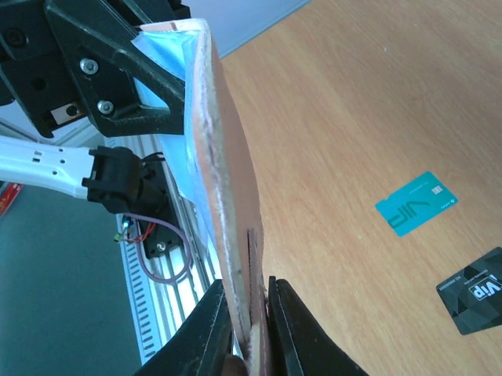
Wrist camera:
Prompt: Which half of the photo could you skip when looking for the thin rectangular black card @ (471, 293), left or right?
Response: left

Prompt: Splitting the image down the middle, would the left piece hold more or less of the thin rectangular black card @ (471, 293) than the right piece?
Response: less

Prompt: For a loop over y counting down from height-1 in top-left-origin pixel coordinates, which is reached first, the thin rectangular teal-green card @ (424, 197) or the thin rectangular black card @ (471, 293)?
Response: the thin rectangular black card

